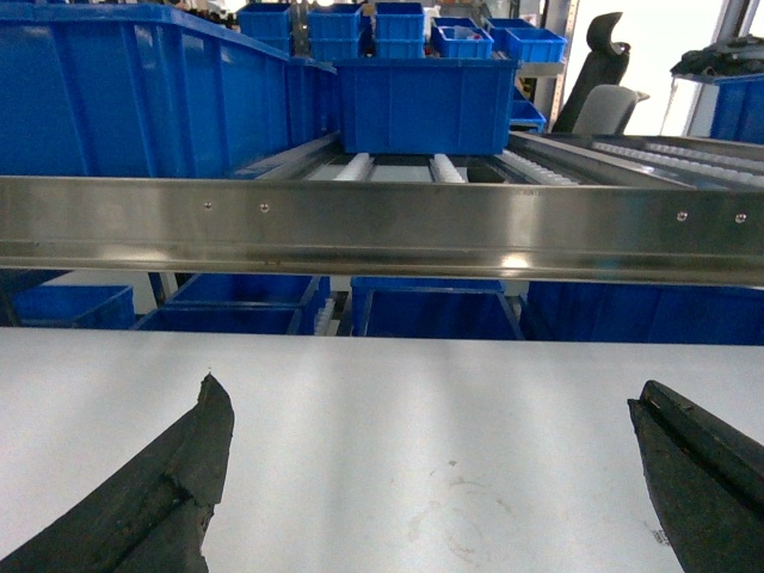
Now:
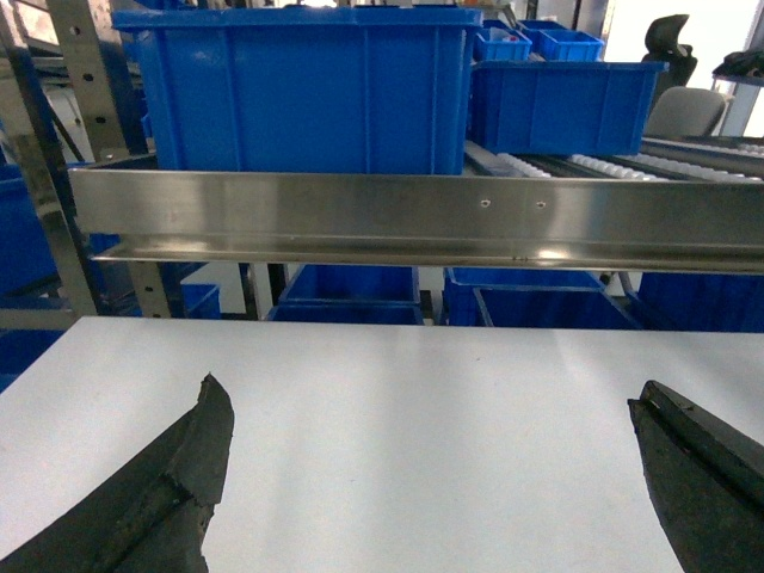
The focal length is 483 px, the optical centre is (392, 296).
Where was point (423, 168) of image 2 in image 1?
[145, 169]
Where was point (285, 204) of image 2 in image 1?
[7, 205]
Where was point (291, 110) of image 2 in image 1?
[1, 109]
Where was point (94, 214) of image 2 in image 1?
out of view
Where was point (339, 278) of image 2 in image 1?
[259, 279]
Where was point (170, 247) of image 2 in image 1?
out of view
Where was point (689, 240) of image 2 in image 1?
[433, 243]
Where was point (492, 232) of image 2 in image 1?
[219, 234]
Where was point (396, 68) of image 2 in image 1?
[93, 67]
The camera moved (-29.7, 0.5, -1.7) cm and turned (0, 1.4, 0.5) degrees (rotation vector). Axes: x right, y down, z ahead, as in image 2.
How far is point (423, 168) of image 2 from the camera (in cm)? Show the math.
Same point in image 1: (145, 169)
Lens distortion: small
Corrected for the turn = (145, 169) rotated by (0, -1.4, -0.5) degrees = (129, 170)
Disparity in x = 129 − 423 = -294 px
Pixels from centre = 129 − 392 = -263 px
Depth = (focal length × move right − pixels from centre × move ahead) / disparity = (483 × (-29.7) − (-263) × (-1.7)) / (-294) = (-14345.1 − 447.1) / (-294) = -14792.2 / (-294) = 50.3 cm
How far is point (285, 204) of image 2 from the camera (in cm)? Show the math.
Same point in image 1: (7, 205)
Lens distortion: small
Corrected for the turn = (7, 205) rotated by (0, -1.4, -0.5) degrees = (-13, 207)
Disparity in x = -13 − 285 = -298 px
Pixels from centre = -13 − 392 = -405 px
Depth = (focal length × move right − pixels from centre × move ahead) / disparity = (483 × (-29.7) − (-405) × (-1.7)) / (-298) = (-14345.1 − 688.5) / (-298) = -15033.6 / (-298) = 50.4 cm
